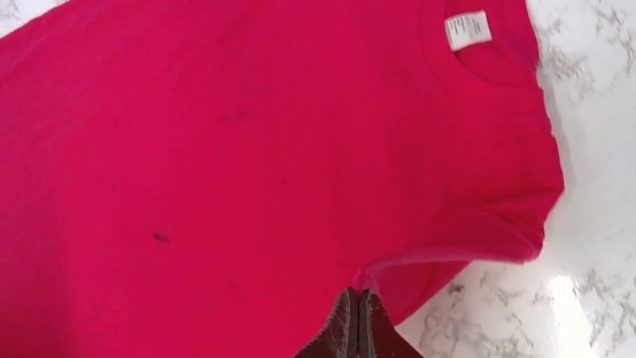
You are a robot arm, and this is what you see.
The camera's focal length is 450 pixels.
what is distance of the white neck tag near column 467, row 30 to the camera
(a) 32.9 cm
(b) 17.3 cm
a

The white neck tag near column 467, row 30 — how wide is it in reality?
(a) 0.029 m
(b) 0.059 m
a

